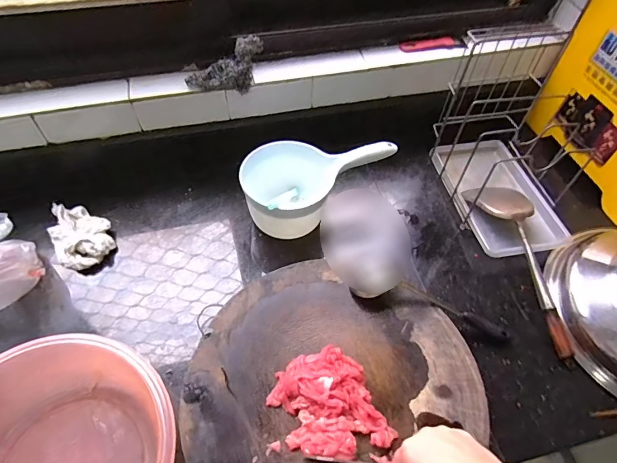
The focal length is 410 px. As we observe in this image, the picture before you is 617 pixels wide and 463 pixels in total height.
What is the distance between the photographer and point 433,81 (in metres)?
0.749

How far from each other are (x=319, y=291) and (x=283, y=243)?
0.130 meters

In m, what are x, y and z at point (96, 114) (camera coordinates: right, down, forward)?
(-0.350, -0.193, 0.671)

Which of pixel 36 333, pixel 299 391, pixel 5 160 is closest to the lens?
pixel 299 391

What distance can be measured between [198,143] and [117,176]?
15.2 cm

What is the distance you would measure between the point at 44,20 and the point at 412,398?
0.744 metres

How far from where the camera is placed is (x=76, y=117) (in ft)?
2.186

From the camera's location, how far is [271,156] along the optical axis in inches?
26.53

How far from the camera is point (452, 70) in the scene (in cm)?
72.0

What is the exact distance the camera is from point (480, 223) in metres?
0.692

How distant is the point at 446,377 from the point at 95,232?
0.573 meters

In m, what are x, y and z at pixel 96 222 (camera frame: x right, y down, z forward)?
(-0.352, -0.014, 0.675)

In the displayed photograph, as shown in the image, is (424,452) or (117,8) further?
(117,8)

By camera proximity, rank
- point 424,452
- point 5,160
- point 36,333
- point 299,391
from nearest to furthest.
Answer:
point 424,452 → point 299,391 → point 36,333 → point 5,160

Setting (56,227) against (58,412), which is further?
(56,227)

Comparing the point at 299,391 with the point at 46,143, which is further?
the point at 46,143

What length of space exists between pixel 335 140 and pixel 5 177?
0.578 meters

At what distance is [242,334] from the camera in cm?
54.6

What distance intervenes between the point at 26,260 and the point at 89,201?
5.86 inches

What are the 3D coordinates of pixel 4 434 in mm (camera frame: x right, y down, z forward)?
(-365, 244, 488)

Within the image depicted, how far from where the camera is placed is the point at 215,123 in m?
0.723

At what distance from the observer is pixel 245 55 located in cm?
64.0

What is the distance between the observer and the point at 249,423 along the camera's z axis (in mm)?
486
